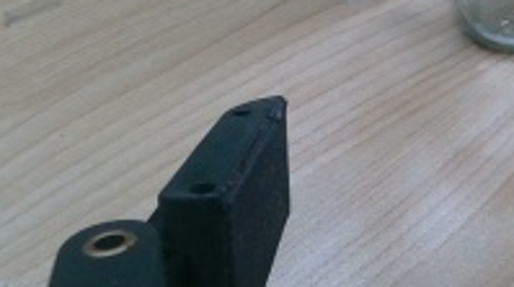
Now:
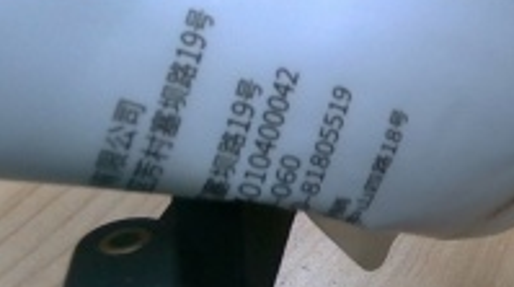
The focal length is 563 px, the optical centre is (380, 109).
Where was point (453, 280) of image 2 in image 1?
out of view
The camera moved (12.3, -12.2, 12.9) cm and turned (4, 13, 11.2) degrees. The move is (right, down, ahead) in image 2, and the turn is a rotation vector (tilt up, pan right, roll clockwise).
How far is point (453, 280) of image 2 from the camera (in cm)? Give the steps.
Match in image 1: out of view, so can't triangulate
Depth ≈ 17.2 cm
